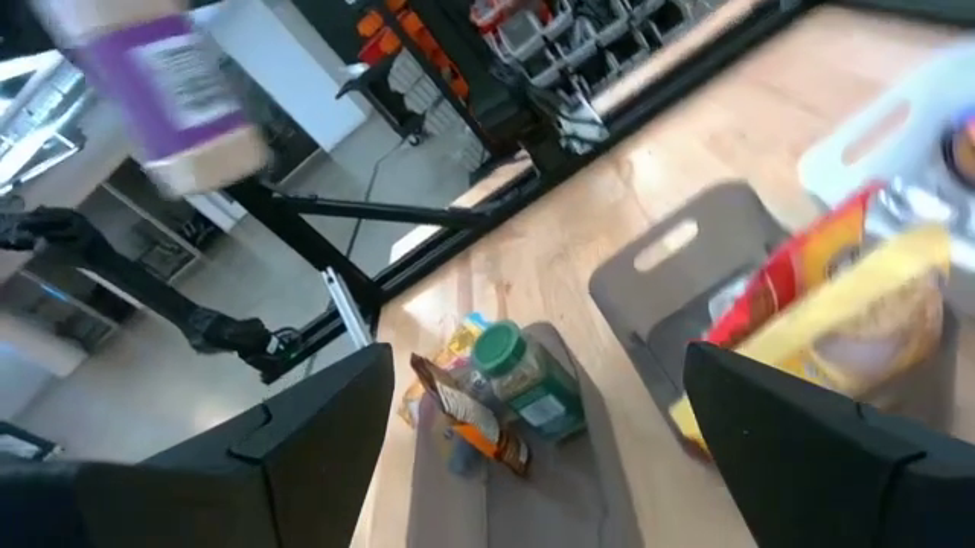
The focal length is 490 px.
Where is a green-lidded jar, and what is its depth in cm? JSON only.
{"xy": [533, 382], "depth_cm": 35.8}
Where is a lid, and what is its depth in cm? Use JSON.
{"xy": [498, 344], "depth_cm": 35.6}
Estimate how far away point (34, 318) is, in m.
4.843
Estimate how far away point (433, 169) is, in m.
3.729
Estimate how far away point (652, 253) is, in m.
0.399
